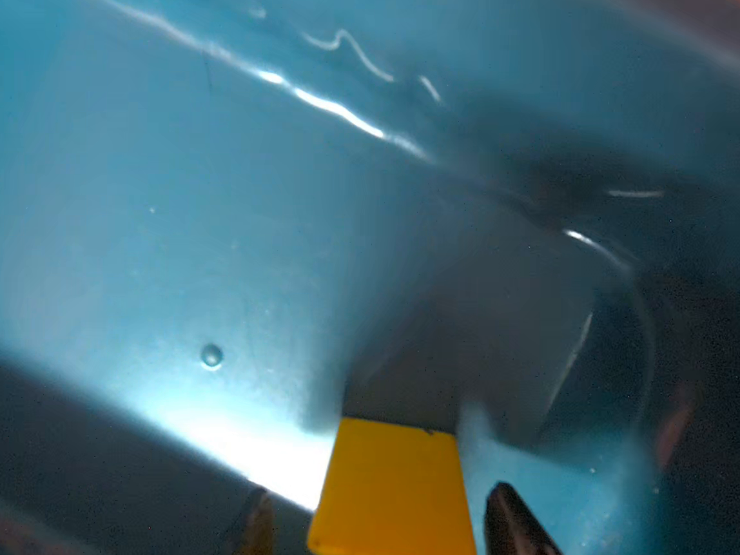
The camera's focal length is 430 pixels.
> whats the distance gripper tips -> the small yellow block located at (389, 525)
0.7 cm.
